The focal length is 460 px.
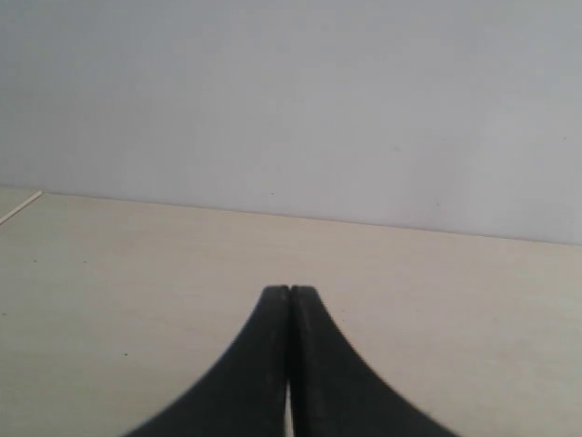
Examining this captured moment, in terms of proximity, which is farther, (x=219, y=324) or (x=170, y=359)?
(x=219, y=324)

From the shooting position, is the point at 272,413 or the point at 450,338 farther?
the point at 450,338

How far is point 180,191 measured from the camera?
68.8cm

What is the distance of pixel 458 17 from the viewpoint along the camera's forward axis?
0.540 m

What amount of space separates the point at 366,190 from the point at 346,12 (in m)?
0.245

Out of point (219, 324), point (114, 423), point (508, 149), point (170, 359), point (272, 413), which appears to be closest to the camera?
point (272, 413)

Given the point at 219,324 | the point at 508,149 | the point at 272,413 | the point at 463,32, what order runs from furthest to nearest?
the point at 508,149
the point at 463,32
the point at 219,324
the point at 272,413

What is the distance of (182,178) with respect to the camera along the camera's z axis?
677 millimetres

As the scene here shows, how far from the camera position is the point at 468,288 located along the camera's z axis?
56.0cm

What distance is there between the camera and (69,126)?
64.8 cm

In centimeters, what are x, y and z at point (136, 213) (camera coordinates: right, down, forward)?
(-22.3, -0.8, 66.1)

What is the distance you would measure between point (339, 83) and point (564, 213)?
14.88 inches

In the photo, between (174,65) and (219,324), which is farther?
(174,65)

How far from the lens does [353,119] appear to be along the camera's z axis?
2.009 feet

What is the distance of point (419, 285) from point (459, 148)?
204mm

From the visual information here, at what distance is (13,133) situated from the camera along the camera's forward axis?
659 mm

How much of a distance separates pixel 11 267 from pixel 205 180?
0.267 m

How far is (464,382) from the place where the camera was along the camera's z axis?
420 mm

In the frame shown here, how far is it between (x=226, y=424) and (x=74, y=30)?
63.9 cm

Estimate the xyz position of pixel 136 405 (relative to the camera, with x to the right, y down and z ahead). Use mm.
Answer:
(-121, 146, 367)

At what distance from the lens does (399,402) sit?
71mm

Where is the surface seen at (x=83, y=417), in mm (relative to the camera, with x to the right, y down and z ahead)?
(-156, 148, 353)

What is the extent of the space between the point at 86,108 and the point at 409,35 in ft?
1.444
